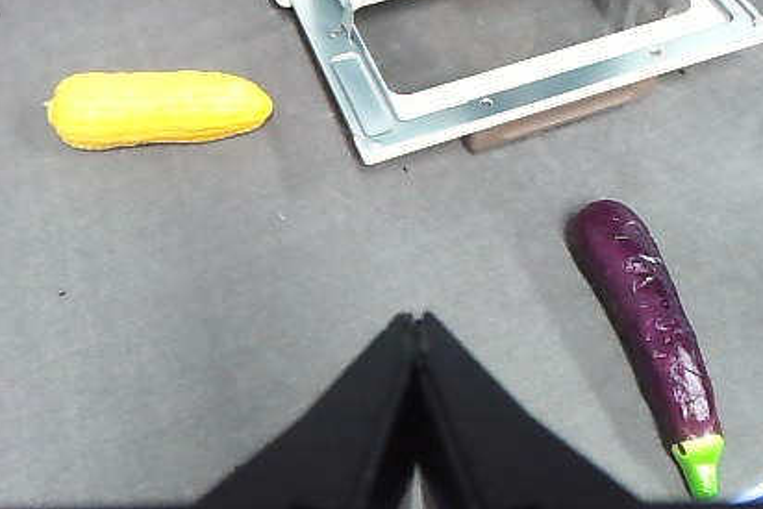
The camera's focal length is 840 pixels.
Is the left half of the image free of the eggplant?
A. yes B. no
A.

If the yellow corn cob were knocked directly away from the eggplant, would it slide toward the right or left edge of the picture?
A. left B. right
A.

Looking from the bottom of the picture upward, is the yellow corn cob seen earlier than the eggplant?
A. yes B. no
B.

Which half of the picture would contain the yellow corn cob, left or right, after a flip that keeps the left and right edges where they are?
A. left B. right
A.

